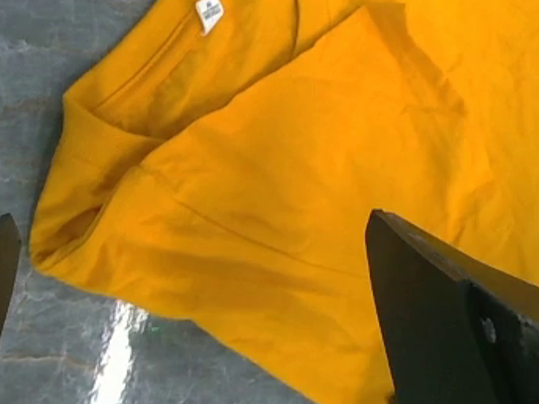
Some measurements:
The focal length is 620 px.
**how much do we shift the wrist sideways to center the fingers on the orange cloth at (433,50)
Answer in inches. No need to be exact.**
5in right

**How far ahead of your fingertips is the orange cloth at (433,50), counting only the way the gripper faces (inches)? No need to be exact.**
around 7in

